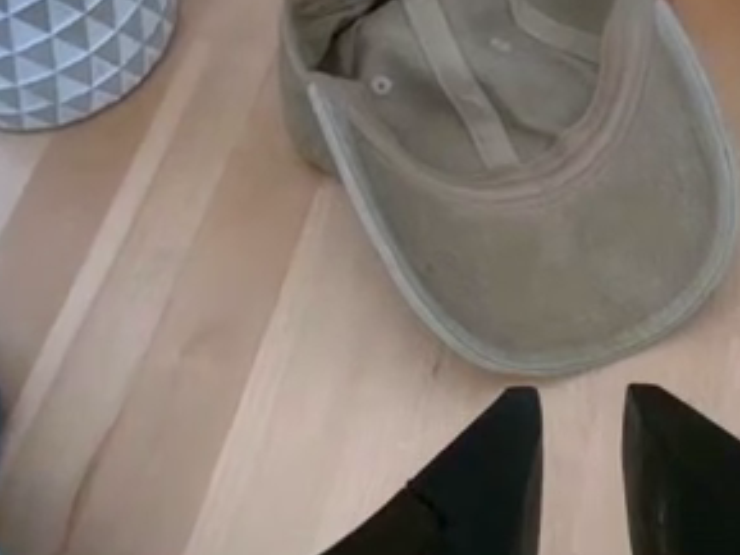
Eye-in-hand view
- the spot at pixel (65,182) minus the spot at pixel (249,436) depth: 76 mm
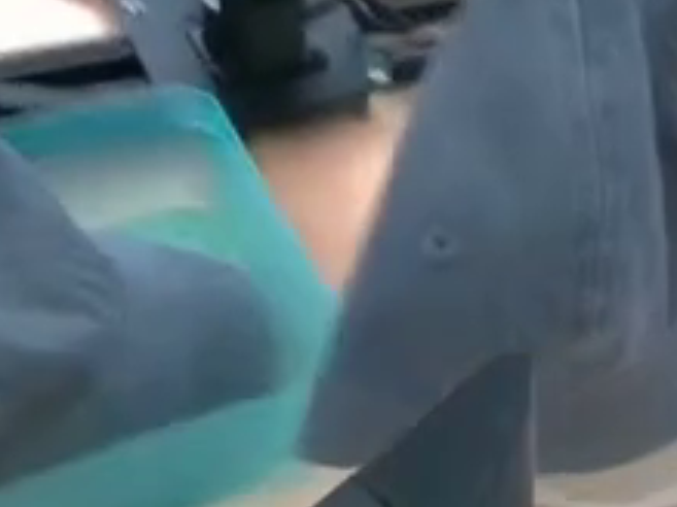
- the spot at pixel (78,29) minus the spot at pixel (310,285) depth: 211 mm
